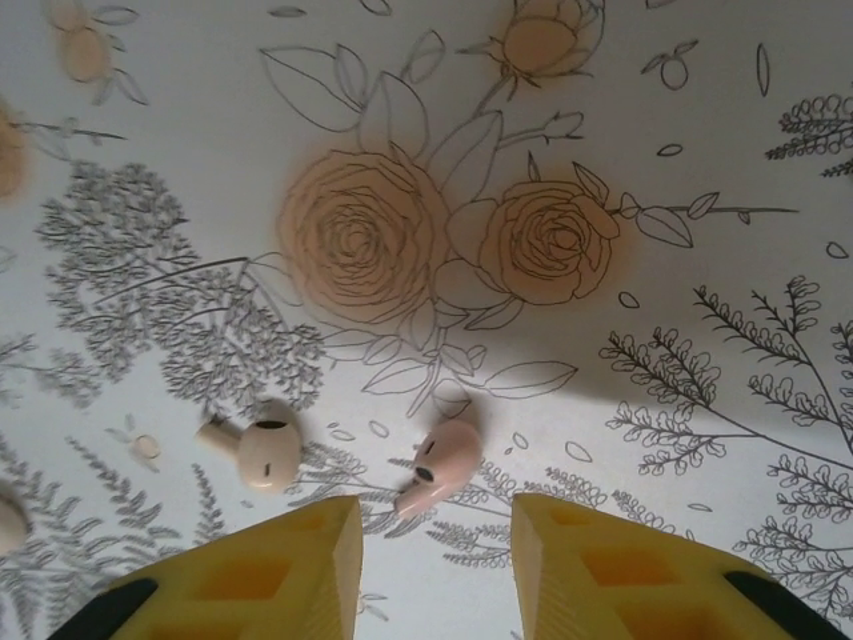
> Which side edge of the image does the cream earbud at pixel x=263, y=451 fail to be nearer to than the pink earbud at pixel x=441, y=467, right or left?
right
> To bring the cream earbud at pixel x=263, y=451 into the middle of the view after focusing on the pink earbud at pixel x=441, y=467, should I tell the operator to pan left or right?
left
